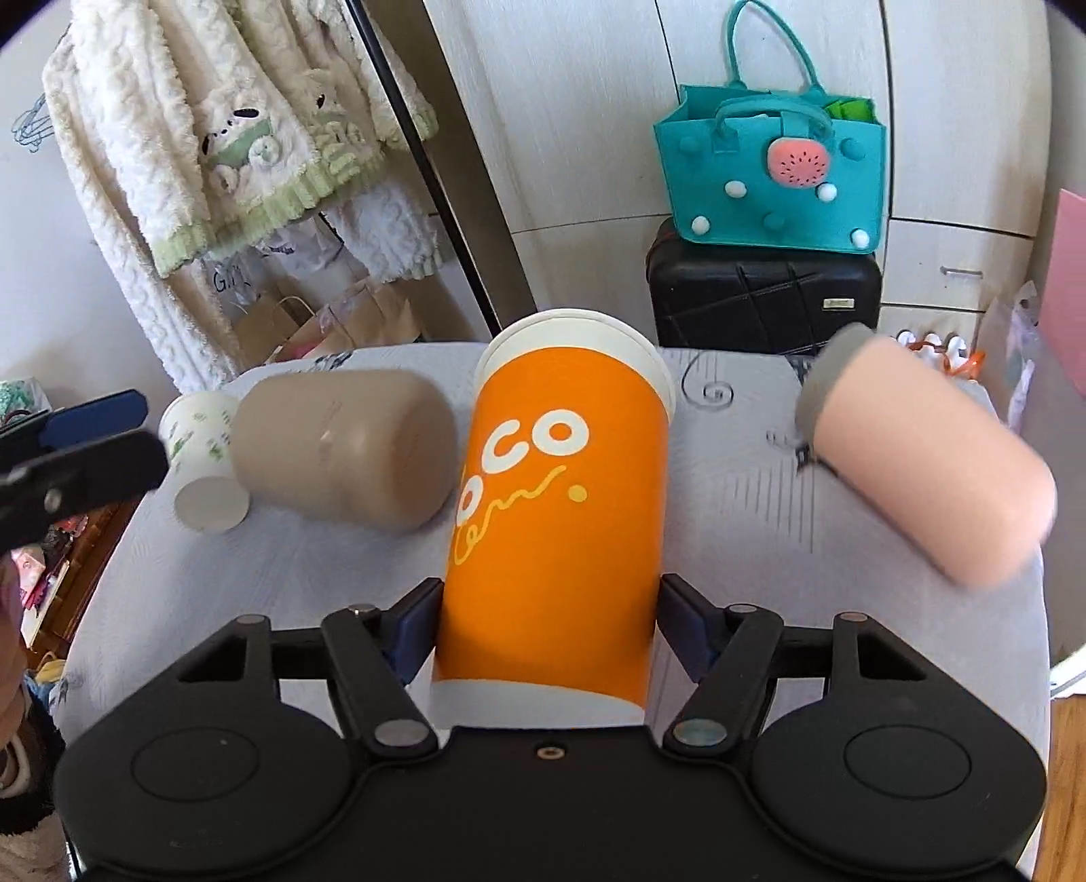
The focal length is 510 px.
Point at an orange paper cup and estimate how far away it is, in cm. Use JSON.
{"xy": [544, 638], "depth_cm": 10.8}
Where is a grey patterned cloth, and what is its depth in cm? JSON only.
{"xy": [767, 531], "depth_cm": 19.7}
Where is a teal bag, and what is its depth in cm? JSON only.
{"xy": [774, 169], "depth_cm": 47.9}
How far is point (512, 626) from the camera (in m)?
0.110
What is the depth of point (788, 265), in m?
0.588
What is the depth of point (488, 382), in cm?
15.8
